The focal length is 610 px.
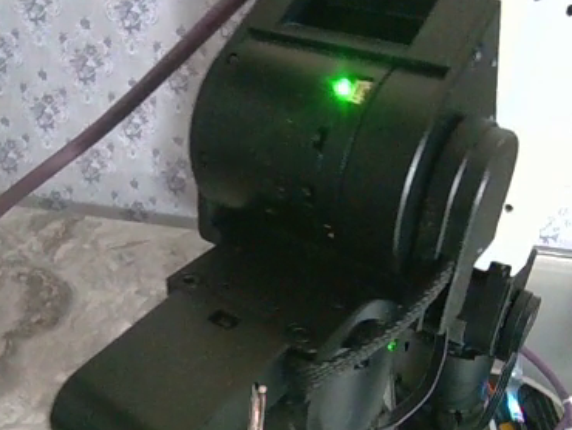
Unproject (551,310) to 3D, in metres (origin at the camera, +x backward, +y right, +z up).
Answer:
(-0.636, 0.271, -0.098)

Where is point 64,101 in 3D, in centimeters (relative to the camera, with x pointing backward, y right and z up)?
(-75.6, -27.9, 14.3)

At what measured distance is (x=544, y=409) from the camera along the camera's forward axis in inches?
19.59

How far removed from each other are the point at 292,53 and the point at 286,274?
6.1cm

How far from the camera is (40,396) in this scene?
0.439 m

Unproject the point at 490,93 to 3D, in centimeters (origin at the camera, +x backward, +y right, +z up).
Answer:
(-17.6, 5.6, 3.3)

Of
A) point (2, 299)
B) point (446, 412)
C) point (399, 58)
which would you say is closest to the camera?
point (399, 58)

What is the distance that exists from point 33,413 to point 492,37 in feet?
1.313

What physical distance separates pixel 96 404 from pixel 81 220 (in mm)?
608

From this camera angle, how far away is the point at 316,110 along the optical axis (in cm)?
15.7

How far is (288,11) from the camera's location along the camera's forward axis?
17.7 centimetres

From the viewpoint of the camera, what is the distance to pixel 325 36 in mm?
167

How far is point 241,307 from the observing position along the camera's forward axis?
16.4 cm

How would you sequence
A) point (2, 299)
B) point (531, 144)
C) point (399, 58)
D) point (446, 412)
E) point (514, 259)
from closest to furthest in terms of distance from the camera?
1. point (399, 58)
2. point (531, 144)
3. point (514, 259)
4. point (446, 412)
5. point (2, 299)

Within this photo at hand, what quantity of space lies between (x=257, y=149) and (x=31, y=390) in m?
0.367

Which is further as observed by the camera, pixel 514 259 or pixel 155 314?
pixel 514 259

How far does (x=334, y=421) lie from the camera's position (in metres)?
0.184

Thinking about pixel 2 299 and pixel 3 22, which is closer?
pixel 2 299

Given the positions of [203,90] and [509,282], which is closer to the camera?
[203,90]

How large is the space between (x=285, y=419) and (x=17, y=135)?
0.731 m

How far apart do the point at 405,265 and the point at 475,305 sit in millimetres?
255

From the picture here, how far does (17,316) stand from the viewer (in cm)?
52.4

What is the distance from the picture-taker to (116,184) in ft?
2.607
